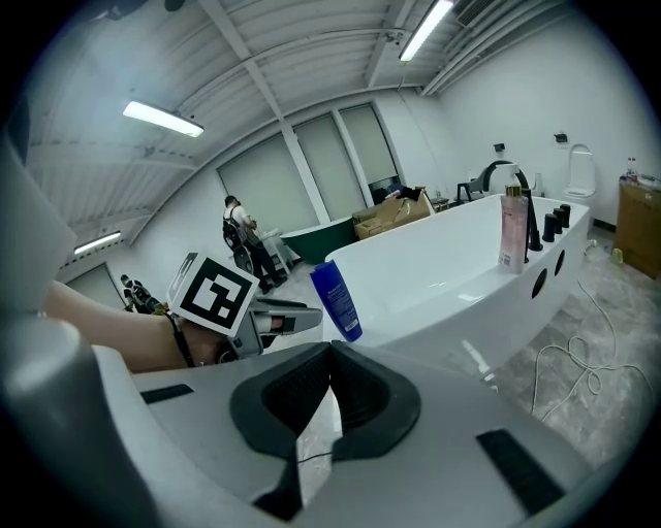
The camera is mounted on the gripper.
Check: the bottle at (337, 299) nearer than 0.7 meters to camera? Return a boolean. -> True
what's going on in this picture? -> a wide-angle view from a gripper shows a white room with a large white bathtub, some bottles, a person standing in the back, and a toilet by the far wall.
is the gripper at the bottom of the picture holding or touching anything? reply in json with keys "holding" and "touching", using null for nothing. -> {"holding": null, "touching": null}
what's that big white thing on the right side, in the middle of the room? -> it's a white bathtub with black fittings.
